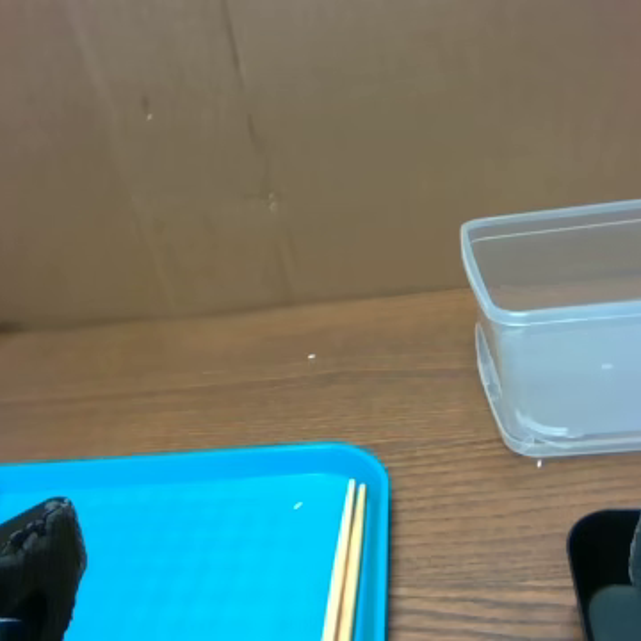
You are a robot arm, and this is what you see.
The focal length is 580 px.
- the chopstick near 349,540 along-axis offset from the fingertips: 6.7 in.
